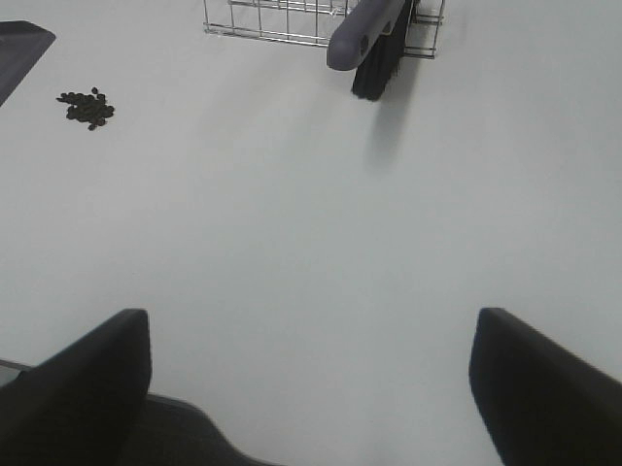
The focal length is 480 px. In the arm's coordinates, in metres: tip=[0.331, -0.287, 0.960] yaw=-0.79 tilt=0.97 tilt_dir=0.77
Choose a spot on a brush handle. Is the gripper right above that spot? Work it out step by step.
Brush handle: at (372, 18)
Spot straight below the gripper: below the picture
Error right in the picture ~ 0.055 m
Error up in the picture ~ 0.307 m
Picture right, in the arm's axes = (cos(yaw), sin(yaw)) = (cos(-0.79), sin(-0.79)) = (0.704, -0.710)
Picture up, in the arm's axes = (-sin(yaw), cos(yaw)) = (0.710, 0.704)
Move = error right * picture right + error up * picture up = 0.055 * (0.704, -0.710) + 0.307 * (0.710, 0.704) = (0.257, 0.177) m
Goal = tip + move = (0.331, -0.287) + (0.257, 0.177) = (0.588, -0.110) m
Length of the move = sqrt(0.257**2 + 0.177**2) = 0.312 m
Lined up (within 0.02 m)? 0.312 >= 0.02, so no
